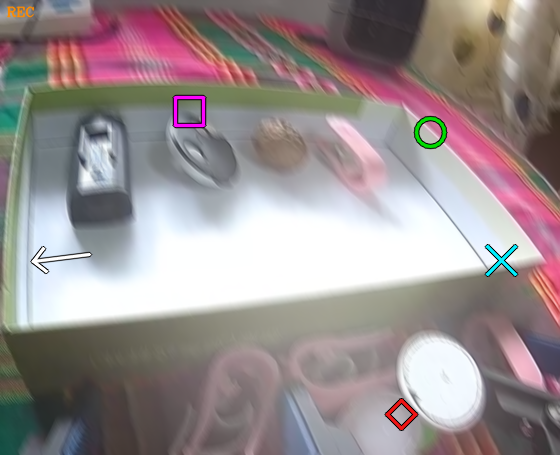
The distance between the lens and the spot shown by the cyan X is 21cm.
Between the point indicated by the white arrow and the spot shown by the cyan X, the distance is 23cm.
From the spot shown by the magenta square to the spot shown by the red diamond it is 18cm.
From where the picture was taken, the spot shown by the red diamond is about 12cm away.
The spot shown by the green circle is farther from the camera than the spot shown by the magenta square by 4cm.
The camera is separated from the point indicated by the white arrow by 14cm.
